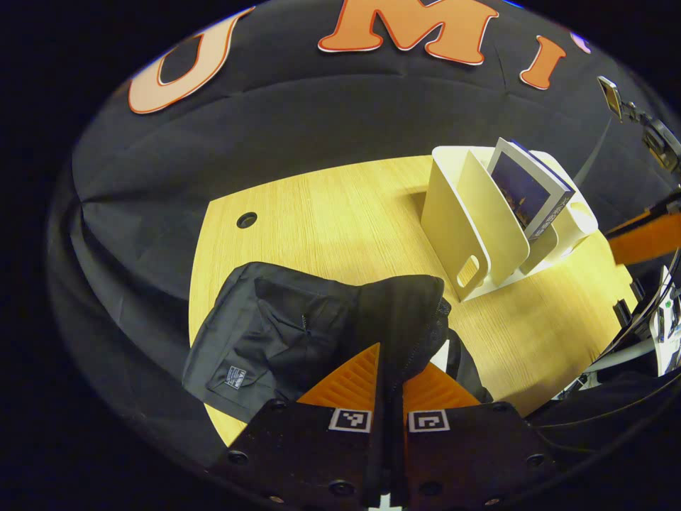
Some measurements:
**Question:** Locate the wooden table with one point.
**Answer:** 328,220

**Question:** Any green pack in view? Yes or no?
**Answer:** No.

